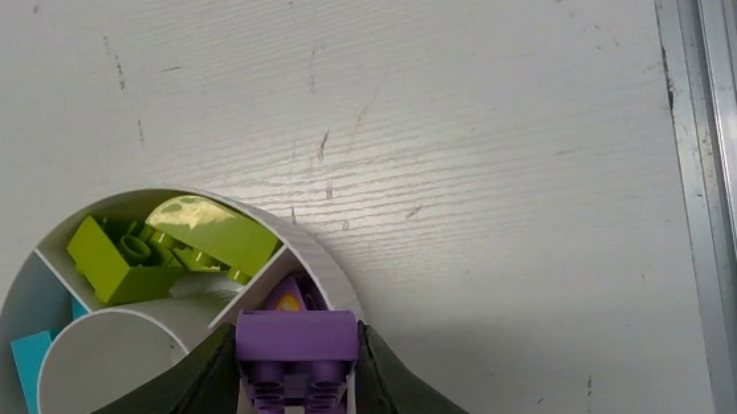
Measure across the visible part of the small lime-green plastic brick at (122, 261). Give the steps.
True size: about 2.7 cm
Edges: (96, 291), (143, 238)
Apparent size = sqrt((143 - 96)^2 + (291 - 238)^2) = 71 px
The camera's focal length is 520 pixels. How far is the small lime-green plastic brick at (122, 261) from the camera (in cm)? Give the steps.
Depth = focal length * true size / apparent size = 520 * 2.7 / 71 = 19.8 cm
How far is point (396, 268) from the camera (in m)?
0.269
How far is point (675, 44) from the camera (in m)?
0.247
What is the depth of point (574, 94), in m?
0.250
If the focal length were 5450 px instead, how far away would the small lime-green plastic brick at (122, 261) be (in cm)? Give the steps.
Depth = focal length * true size / apparent size = 5450 * 2.7 / 71 = 207.3 cm
